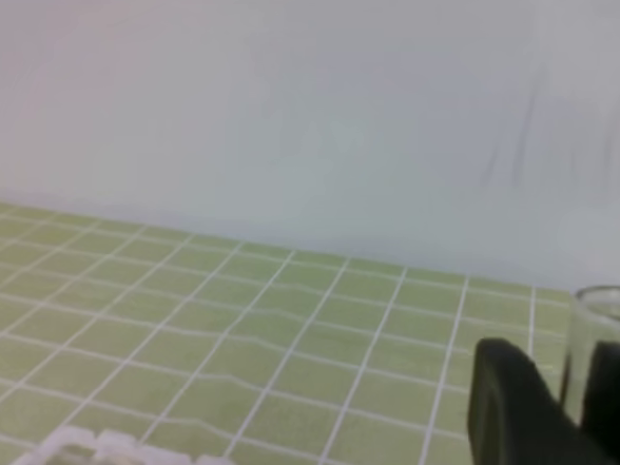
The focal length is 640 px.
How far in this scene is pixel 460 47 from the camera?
446mm

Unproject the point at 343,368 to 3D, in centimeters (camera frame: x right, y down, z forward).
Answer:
(2.1, 8.5, 39.8)

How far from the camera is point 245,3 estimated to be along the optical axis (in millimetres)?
483

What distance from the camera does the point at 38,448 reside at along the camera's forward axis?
1.089 feet

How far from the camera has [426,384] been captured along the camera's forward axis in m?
0.385

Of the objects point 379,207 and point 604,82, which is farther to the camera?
point 379,207

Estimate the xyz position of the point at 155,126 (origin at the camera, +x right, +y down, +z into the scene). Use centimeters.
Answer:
(-13.2, -9.1, 55.3)

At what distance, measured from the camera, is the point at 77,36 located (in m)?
0.541

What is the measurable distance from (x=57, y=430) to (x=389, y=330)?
0.711ft

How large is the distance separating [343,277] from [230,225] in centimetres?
12.4

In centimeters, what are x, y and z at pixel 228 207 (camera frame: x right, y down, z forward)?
(-7.2, -2.2, 56.4)

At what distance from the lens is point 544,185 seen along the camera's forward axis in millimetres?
467

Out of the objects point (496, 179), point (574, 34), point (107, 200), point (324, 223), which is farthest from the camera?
point (107, 200)

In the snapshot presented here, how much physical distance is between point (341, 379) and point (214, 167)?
24.1 centimetres

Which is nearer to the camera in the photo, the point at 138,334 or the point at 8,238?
the point at 138,334

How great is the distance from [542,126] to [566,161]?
3.1 centimetres

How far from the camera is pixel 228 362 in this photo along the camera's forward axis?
40.2 cm

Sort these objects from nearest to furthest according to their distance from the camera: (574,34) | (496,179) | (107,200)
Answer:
(574,34)
(496,179)
(107,200)

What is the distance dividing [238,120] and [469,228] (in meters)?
0.203

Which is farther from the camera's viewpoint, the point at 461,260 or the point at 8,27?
the point at 8,27

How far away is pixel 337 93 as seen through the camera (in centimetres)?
48.8

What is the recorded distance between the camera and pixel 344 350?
0.416 metres

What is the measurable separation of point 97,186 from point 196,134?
4.90 inches
